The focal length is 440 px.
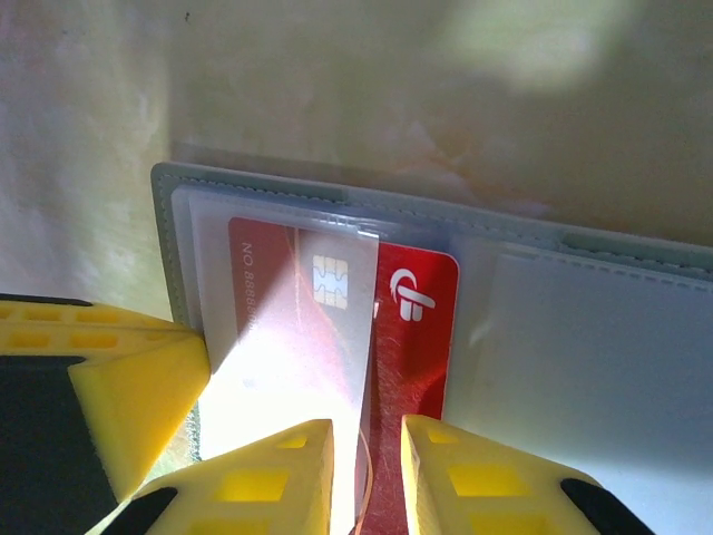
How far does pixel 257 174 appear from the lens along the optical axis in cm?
10.6

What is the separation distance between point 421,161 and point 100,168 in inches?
4.21

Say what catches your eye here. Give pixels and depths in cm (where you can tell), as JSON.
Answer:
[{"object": "clear sleeve", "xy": [284, 336]}, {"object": "red credit card", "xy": [414, 323], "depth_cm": 8.5}]

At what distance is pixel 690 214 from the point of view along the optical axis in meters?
0.07

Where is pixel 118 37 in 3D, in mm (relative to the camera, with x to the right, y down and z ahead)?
(-65, -62, 115)

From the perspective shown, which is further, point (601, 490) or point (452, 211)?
point (452, 211)

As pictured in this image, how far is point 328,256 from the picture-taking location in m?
0.09

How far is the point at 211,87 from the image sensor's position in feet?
0.35

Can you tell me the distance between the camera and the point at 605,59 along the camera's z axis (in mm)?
67

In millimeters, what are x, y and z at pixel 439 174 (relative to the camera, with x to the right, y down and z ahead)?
(16, -18, 85)

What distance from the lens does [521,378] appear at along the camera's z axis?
0.263 ft

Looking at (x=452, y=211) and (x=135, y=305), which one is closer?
(x=452, y=211)

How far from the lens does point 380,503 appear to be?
108 millimetres

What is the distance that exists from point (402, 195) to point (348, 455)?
2.58 inches

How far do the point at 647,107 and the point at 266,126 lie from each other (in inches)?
2.97

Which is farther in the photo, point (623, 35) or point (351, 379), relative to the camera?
point (351, 379)

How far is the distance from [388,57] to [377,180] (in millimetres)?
24

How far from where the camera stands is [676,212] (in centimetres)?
6.9
